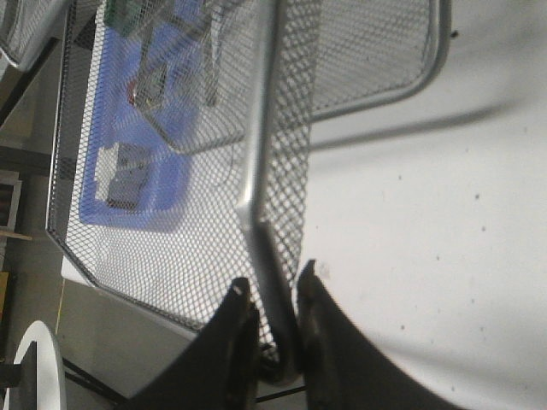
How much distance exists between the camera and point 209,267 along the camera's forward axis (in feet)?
0.860

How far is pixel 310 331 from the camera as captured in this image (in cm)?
9.1

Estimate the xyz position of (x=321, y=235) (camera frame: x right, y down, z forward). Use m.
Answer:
(0.030, 0.024, 0.251)

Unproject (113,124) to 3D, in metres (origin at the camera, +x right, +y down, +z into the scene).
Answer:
(-0.112, -0.050, 0.300)

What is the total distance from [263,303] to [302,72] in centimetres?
5.3

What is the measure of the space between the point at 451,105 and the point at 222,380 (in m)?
0.177

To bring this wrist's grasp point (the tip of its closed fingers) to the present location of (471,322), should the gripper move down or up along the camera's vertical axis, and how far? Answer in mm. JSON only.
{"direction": "down", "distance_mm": 22}

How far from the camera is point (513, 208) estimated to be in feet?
0.567

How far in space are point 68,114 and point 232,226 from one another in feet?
0.422

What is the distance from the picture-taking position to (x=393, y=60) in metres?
0.230

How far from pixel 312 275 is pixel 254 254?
0.104ft

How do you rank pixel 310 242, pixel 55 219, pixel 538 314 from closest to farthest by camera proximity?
1. pixel 538 314
2. pixel 310 242
3. pixel 55 219

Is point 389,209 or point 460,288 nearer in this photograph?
point 460,288

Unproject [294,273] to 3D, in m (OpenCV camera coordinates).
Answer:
(0.006, 0.019, 0.103)

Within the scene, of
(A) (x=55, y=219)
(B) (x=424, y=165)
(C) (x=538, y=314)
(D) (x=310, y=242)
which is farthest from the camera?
(A) (x=55, y=219)

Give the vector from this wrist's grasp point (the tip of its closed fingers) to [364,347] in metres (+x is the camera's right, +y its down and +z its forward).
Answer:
(0.014, -0.004, -0.038)

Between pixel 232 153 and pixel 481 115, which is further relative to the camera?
pixel 232 153

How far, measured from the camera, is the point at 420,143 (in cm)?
21.0

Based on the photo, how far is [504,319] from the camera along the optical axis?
6.65 inches

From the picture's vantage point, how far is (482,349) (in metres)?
0.173

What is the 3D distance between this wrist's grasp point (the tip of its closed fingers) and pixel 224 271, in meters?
0.144

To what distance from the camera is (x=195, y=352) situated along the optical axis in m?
0.078

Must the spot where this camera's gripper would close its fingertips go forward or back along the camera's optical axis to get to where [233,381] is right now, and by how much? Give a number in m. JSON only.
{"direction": "back", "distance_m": 0.043}

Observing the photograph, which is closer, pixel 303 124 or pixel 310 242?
pixel 303 124

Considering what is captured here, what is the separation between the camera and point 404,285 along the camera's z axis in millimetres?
204

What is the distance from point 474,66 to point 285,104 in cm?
14.7

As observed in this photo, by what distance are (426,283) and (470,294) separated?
0.020 meters
